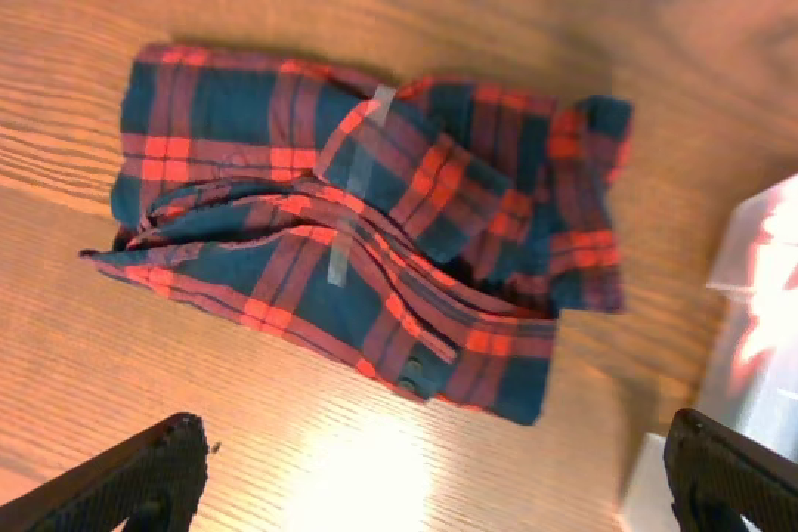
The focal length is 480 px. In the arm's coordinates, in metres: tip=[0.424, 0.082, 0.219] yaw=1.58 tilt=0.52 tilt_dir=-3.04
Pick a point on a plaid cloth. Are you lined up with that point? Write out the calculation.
Plaid cloth: pixel (476, 229)
Where the gripper would land: (441, 347)
Error right in the image ≈ 0.020 m
Error up in the image ≈ 0.066 m
Image right, in the arm's axes = (cos(yaw), sin(yaw)) = (cos(1.58), sin(1.58)) = (-0.009, 1.000)
Image up, in the arm's axes = (-sin(yaw), cos(yaw)) = (-1.000, -0.009)
Move = error right × image right + error up × image up = 0.020 × (-0.009, 1.000) + 0.066 × (-1.000, -0.009) = (-0.066, 0.019) m
Target = tip + move = (0.424, 0.082) + (-0.066, 0.019) = (0.358, 0.101) m
Distance to move = √((-0.066)² + 0.019²) = 0.069 m
Lined up (within 0.02 m)? 0.069 ≥ 0.02, so no
